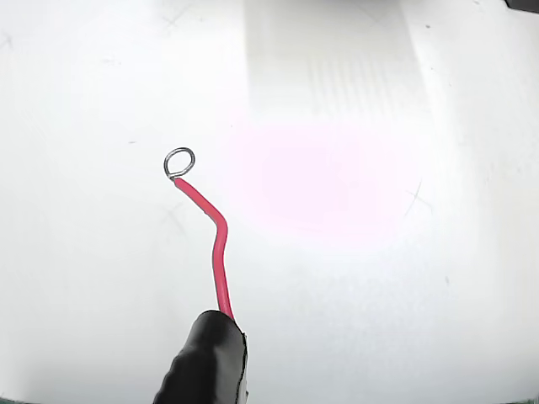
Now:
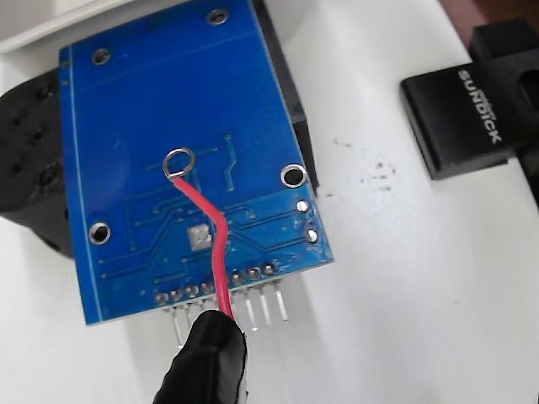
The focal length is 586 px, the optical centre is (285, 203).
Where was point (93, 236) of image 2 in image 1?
out of view
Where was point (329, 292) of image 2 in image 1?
[424, 52]
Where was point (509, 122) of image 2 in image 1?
out of view
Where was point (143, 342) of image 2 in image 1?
[261, 52]
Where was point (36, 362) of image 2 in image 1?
[145, 57]
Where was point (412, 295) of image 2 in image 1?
[486, 72]
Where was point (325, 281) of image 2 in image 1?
[421, 45]
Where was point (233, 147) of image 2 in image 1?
out of view
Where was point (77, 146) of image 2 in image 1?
out of view
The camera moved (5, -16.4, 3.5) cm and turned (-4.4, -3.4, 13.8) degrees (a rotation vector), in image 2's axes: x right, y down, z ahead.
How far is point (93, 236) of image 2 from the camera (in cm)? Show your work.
In image 1: out of view, so can't triangulate
Estimated depth: about 19.9 cm
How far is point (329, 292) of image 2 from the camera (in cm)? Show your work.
In image 1: (424, 52)
Lens distortion: too large to triangulate
Estimated depth: about 25.7 cm
